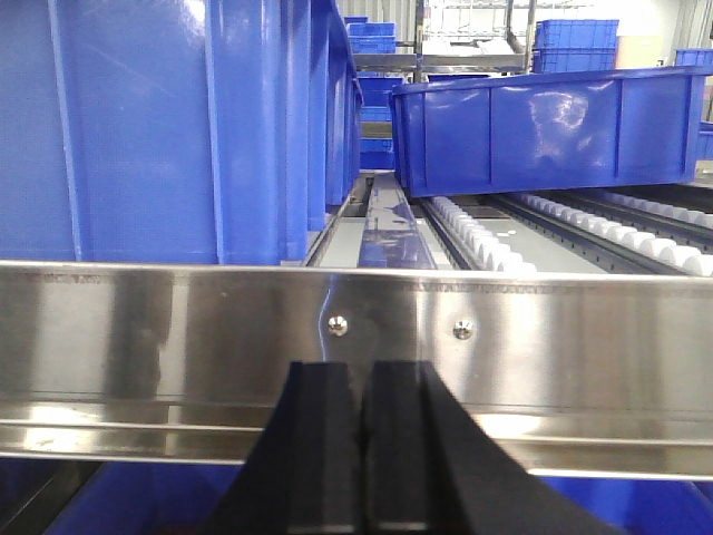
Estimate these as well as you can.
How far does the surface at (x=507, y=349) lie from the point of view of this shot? Its depth is about 25.0 cm.
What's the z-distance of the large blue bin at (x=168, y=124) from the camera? The camera is 26.0 cm from the large blue bin at (x=168, y=124).
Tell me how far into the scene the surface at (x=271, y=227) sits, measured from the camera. 27.9 cm.
